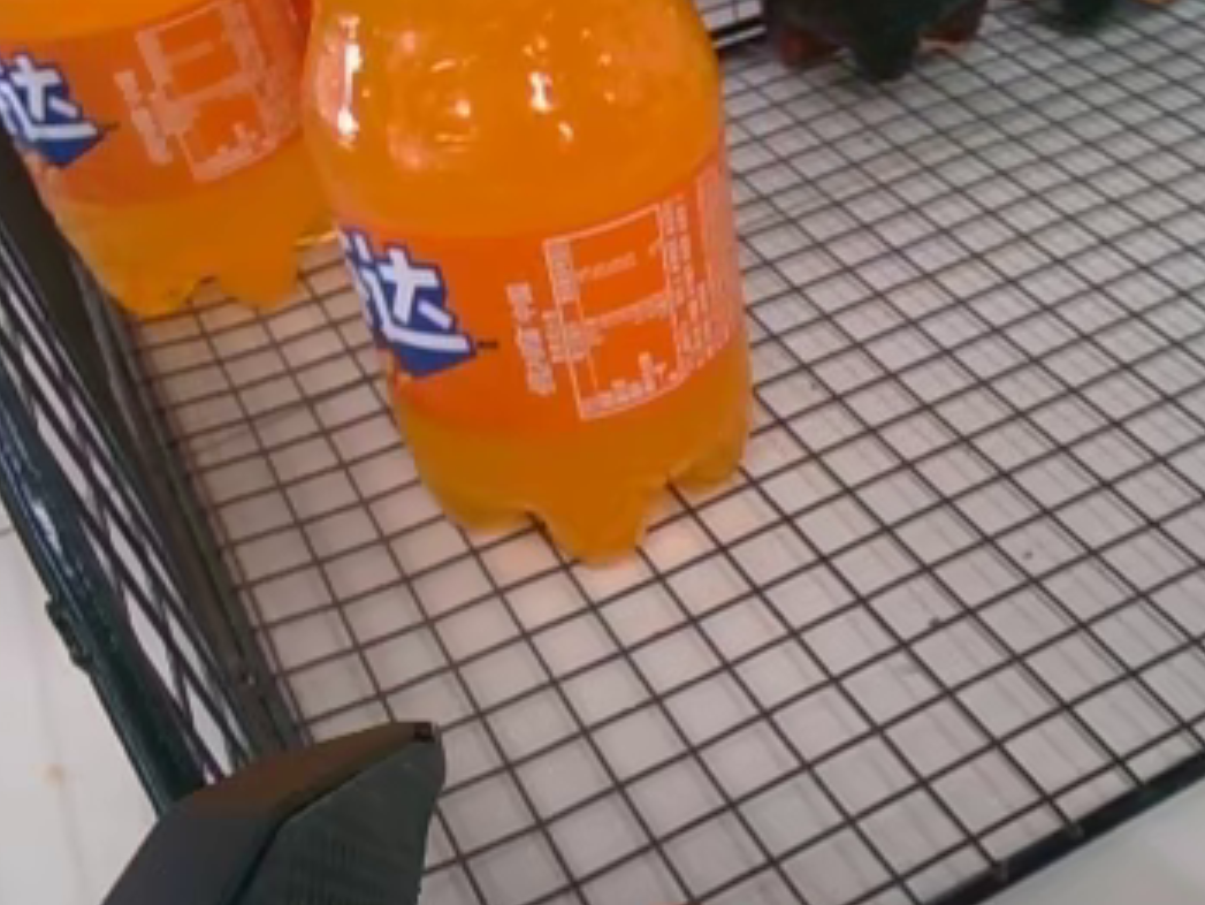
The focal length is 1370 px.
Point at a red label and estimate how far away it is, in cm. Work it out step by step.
Location: (157, 108)
Edge pixels: (131, 29), (182, 190)
Size in the image = √((182 - 131)² + (190 - 29)²) = 169 px
Actual size ≈ 3.1 cm
Depth = focal length · actual size / size in the image = 1370 · 3.1 / 169 = 25.1 cm
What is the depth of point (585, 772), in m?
0.214
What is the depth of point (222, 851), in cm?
7.5
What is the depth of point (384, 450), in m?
0.273
